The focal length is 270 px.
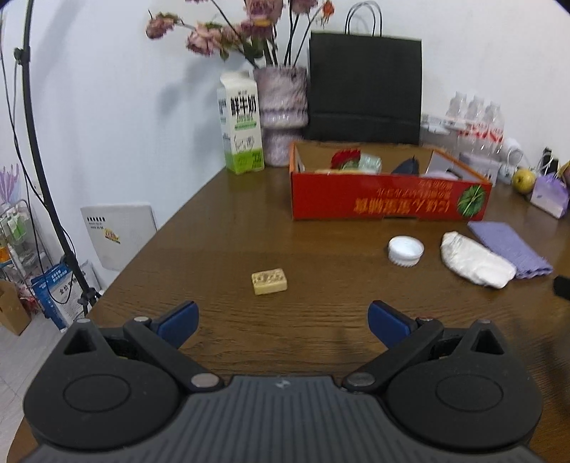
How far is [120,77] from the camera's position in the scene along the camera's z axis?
0.621m

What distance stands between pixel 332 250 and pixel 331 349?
0.452 feet

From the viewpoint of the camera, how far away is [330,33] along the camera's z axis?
17.37 inches

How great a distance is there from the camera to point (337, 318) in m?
0.217

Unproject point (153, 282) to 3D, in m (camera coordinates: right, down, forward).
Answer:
(-0.143, 0.050, 0.265)

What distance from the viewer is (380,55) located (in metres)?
0.442

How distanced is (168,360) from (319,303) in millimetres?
182

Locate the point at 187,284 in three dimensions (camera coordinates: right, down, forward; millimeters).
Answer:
(-101, 49, 263)

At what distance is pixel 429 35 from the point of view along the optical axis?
0.460 meters

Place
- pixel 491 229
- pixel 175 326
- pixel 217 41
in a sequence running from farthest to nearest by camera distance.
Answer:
pixel 217 41 > pixel 491 229 > pixel 175 326

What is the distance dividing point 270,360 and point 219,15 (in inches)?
30.63

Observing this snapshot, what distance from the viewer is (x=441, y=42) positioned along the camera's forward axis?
461 mm

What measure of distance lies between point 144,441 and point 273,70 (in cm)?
59.5

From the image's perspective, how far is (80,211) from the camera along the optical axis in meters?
0.919

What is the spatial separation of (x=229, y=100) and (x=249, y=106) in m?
0.046

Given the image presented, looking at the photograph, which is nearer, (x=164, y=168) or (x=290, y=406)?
(x=290, y=406)

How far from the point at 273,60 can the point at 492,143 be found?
1.986 ft

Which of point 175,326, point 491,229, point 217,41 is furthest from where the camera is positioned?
point 217,41

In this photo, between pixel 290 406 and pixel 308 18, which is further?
pixel 308 18

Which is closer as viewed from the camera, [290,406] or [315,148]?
[290,406]

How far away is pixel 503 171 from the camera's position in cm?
55.4

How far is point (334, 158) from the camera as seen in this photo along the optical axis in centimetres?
39.7

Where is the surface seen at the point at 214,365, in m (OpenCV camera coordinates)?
(-0.052, 0.097, 0.180)
